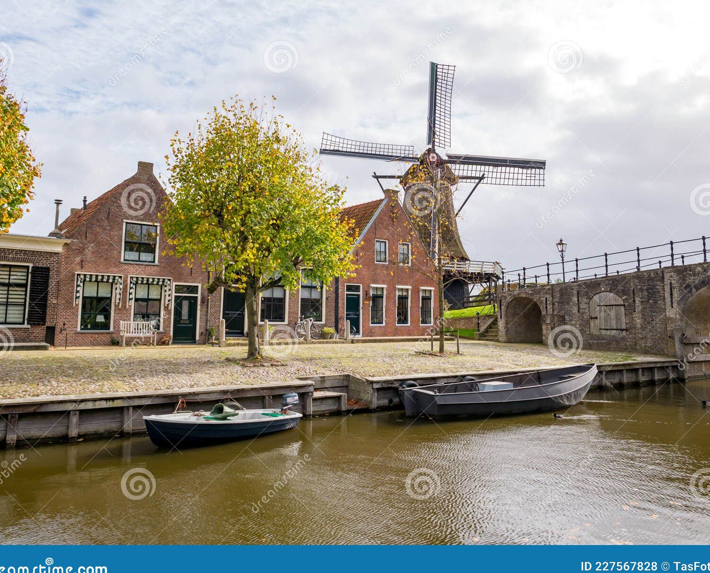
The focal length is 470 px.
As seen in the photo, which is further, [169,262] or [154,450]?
[169,262]

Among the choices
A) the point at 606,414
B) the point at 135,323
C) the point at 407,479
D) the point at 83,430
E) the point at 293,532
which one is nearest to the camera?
the point at 293,532

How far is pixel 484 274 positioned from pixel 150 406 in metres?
27.6

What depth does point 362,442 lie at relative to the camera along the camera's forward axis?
10343 mm

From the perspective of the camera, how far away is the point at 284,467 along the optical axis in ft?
28.3

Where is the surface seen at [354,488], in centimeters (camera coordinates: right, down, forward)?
(-1, 324, 751)

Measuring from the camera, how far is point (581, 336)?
89.9 feet

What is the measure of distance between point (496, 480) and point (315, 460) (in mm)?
3332

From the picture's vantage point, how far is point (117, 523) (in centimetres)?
608

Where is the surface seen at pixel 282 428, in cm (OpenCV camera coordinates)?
(-168, 327, 1080)

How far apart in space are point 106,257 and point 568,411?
18.4 m

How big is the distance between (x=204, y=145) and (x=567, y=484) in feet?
45.5

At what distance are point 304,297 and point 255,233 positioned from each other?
33.1 ft

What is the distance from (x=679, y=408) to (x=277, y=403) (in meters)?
12.7

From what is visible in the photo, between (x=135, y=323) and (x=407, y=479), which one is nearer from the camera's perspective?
(x=407, y=479)

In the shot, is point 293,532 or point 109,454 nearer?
point 293,532

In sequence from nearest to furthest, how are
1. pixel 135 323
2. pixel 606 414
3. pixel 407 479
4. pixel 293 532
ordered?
1. pixel 293 532
2. pixel 407 479
3. pixel 606 414
4. pixel 135 323

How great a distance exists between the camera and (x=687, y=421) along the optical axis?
13028 mm

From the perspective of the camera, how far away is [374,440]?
1060cm

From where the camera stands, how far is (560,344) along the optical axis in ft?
92.9

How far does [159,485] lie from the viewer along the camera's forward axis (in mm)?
7534

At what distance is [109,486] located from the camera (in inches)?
291

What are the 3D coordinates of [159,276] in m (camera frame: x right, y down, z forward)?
(-8.63, -0.47, 20.49)
